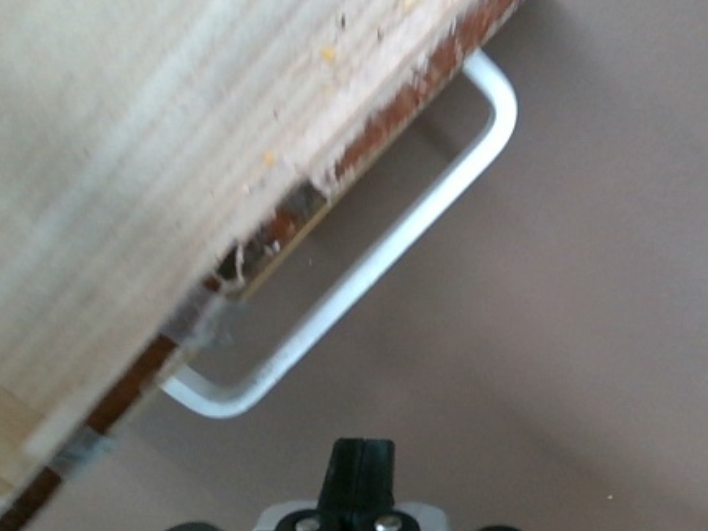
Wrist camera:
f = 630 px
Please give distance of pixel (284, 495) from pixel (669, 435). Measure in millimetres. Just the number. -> 248
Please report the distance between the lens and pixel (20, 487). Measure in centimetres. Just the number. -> 22.5
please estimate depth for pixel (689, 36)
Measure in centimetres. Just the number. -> 31.9
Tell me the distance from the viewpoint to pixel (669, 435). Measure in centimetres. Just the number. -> 38.0
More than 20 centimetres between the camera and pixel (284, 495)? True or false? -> True
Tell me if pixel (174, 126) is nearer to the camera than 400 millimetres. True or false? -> True
